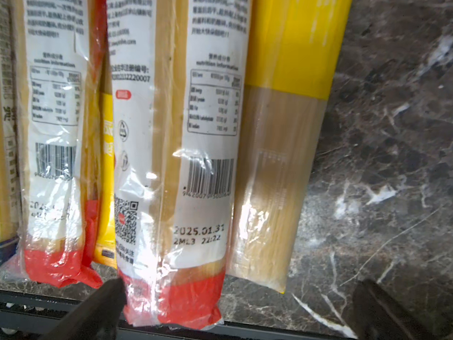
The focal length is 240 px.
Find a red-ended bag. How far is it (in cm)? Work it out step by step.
Pixel: (171, 116)
Edges: (113, 128), (239, 128)
Size in the image = 239 - 113 = 126 px
Real size ≈ 7.0 cm
Depth = focal length · real size / size in the image = 240 · 7.0 / 126 = 13.3 cm
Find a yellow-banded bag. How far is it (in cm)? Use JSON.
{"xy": [299, 22], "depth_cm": 13.8}
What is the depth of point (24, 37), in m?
0.136
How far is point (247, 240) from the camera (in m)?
0.164
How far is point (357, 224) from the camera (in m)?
0.176
